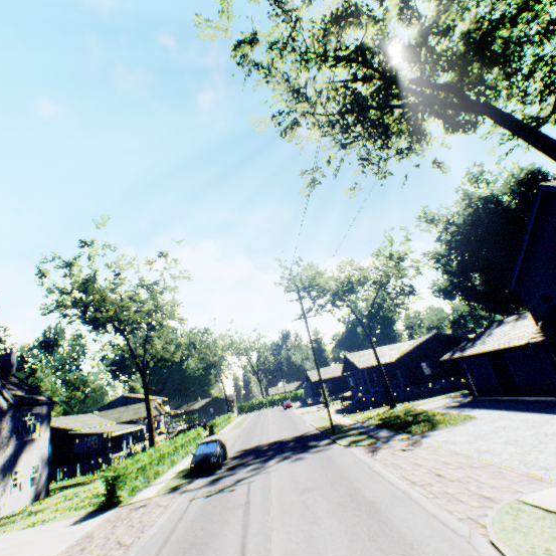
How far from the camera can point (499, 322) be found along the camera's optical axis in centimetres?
2982

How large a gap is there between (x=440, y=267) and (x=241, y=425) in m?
40.5

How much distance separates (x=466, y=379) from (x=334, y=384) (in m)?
40.9

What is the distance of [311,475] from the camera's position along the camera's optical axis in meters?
14.9

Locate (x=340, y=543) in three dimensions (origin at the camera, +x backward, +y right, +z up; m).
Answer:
(-8.21, 1.54, -6.63)

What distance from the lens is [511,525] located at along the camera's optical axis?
7284 millimetres

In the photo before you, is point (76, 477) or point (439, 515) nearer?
point (439, 515)

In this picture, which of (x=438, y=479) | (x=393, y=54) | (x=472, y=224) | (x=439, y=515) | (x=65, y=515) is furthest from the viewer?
(x=472, y=224)

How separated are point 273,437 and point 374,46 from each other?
30.1 metres

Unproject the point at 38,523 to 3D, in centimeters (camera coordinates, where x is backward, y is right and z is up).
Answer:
(-1689, -1274, -1304)

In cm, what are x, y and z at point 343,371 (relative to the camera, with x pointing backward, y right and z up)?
(-5038, 1001, -1445)

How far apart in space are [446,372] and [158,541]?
1542 inches

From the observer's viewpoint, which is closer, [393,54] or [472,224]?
[393,54]

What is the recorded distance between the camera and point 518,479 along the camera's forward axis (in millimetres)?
9788

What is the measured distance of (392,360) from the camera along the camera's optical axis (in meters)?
40.6

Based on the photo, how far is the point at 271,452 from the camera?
2260cm

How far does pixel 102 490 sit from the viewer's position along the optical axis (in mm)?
22471

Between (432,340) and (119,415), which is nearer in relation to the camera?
(432,340)

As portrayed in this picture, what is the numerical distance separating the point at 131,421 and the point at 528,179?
7069cm

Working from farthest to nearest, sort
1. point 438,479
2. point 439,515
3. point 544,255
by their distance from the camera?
1. point 544,255
2. point 438,479
3. point 439,515

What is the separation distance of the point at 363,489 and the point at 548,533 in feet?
19.6

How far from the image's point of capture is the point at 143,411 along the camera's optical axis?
48.6 m

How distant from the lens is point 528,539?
6660 millimetres
